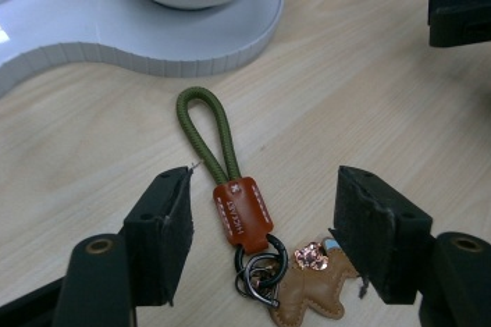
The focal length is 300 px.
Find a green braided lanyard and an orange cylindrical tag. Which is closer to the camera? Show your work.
Green braided lanyard: pixel (196, 93), depth ≈ 19.3 cm
Orange cylindrical tag: pixel (248, 223), depth ≈ 15.9 cm
Depths: 15.9 < 19.3
Answer: orange cylindrical tag
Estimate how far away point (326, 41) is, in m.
0.248
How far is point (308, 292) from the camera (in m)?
0.157
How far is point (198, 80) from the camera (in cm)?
20.4
